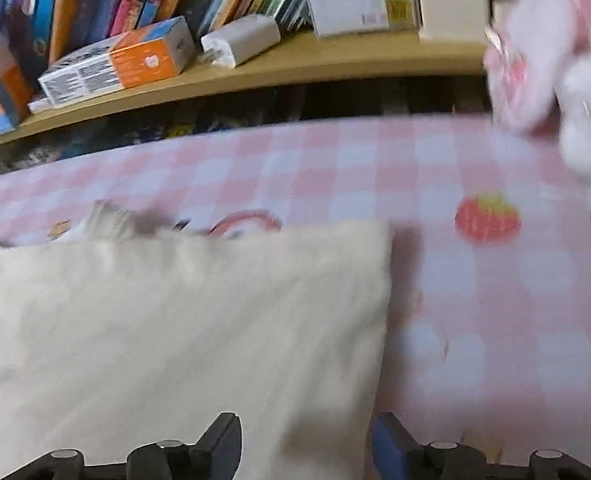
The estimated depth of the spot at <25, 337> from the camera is 27 cm.
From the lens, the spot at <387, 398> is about 19 cm away.
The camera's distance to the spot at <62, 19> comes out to 40 cm.
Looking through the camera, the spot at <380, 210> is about 27 cm away.
